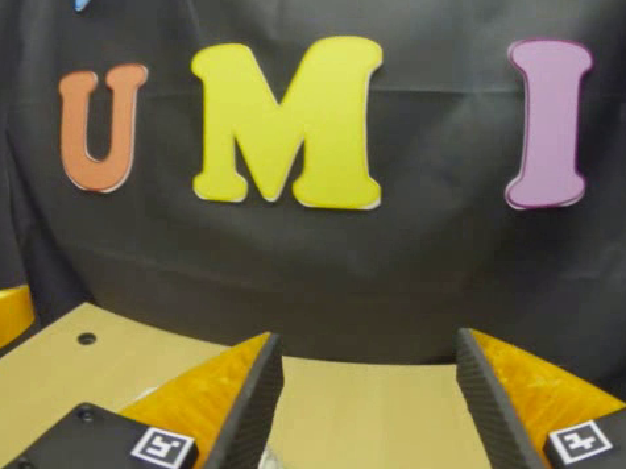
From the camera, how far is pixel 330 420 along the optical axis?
672 millimetres

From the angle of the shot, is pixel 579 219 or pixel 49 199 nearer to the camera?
pixel 579 219

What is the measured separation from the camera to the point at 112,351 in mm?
811

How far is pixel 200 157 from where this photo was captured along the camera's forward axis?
0.748 metres

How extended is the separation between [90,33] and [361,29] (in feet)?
2.003

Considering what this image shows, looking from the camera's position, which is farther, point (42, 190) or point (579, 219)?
point (42, 190)

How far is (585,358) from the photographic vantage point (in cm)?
71.7

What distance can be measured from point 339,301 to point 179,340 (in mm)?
374

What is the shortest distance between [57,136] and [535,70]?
0.985m

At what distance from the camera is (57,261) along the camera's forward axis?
3.228 ft

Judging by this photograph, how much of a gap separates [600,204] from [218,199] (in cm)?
67.1

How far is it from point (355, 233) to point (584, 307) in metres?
0.463

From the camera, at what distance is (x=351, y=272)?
2.392 ft

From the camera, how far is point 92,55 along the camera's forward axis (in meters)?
0.770

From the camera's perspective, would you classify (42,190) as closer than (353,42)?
No

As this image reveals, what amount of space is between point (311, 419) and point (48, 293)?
795 millimetres

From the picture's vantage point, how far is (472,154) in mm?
626

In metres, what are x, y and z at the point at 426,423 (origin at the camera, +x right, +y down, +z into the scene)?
(0.181, 0.370, 0.654)

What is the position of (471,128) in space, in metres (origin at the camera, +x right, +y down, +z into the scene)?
(0.243, -0.185, 0.616)

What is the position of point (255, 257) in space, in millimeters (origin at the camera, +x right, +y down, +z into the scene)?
(-102, 46, 761)

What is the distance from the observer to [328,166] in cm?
68.1
